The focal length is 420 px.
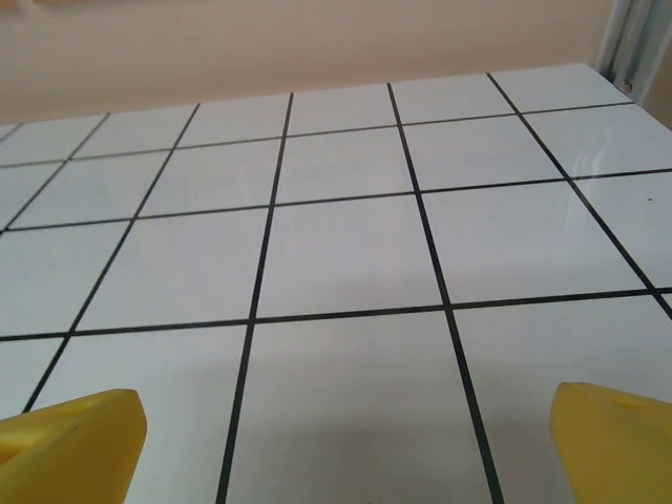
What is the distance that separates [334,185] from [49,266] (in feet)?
0.639

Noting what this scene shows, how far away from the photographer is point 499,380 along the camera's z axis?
0.176 m

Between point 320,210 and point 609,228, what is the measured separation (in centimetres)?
17.3

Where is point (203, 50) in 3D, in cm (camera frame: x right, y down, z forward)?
(-14.0, -21.7, 43.4)

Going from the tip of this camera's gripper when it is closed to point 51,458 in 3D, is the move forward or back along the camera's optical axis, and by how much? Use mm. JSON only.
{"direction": "back", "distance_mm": 26}

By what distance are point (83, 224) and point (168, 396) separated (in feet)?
0.572

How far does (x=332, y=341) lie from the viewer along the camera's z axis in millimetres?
200

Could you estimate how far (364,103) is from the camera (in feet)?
1.292

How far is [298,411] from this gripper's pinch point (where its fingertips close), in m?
0.090

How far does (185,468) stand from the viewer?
0.163 metres

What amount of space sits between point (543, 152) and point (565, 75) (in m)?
0.154

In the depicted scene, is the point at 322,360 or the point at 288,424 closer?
the point at 288,424

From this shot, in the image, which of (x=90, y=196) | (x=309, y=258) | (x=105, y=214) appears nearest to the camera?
(x=309, y=258)

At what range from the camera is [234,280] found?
0.778 ft

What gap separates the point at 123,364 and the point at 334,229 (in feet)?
0.455

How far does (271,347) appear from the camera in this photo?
20.1 centimetres

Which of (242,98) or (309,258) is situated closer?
(309,258)

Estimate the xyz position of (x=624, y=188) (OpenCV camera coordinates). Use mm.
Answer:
(184, -43, 261)

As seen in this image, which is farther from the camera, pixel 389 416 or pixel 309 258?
pixel 309 258

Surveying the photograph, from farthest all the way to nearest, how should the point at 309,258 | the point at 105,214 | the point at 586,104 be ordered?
the point at 586,104 → the point at 105,214 → the point at 309,258

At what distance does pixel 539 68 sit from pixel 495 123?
13.0 centimetres

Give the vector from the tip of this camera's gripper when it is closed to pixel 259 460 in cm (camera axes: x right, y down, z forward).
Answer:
(-3.2, 4.6, 6.9)

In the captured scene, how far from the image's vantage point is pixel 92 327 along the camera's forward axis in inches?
8.77

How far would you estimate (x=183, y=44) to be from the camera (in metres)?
0.430

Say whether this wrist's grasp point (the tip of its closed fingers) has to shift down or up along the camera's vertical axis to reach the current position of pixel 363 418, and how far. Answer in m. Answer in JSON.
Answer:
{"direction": "down", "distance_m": 0.032}

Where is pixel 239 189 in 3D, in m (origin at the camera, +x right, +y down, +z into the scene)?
(-0.071, -0.050, 0.307)

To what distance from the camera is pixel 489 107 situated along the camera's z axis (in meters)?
0.362
